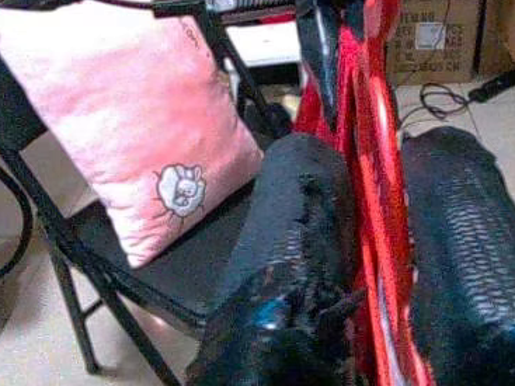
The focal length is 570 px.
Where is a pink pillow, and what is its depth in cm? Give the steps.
Pixel: (124, 84)
Edge pixels: (77, 5), (205, 212)
Span in pixels = √((205 - 77)² + (212 - 5)²) = 243 px
Real span ≈ 35.2 cm
Distance = focal length × real span / span in pixels = 570 × 35.2 / 243 = 82.6 cm
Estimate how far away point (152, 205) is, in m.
0.806
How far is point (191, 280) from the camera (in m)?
0.799
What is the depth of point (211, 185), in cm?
86.4
